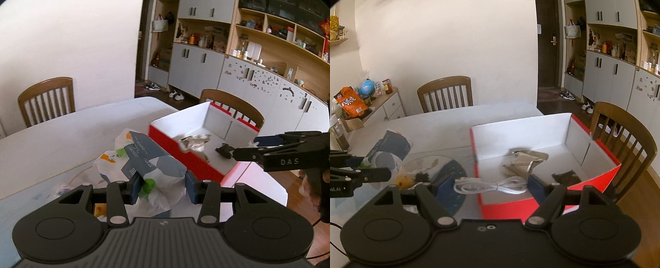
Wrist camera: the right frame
1. In this picture, how far from the camera is the spot at pixel <403, 108>?
about 128.2 cm
2. Distance from camera to the flat dark packet at <566, 177> minus distance to the pack at <390, 151>: what is it?
about 12.6 cm
3. How much farther away does the spot at pixel <573, 34> sit than the spot at pixel <521, 45>?
about 90.6 cm
4. For this image, is the wrapper at <526, 163> less than 74 cm away from the camera?
yes
5. Of the spot at pixel <367, 140> and the spot at pixel <428, 44>, is the latter farther from the camera?
yes
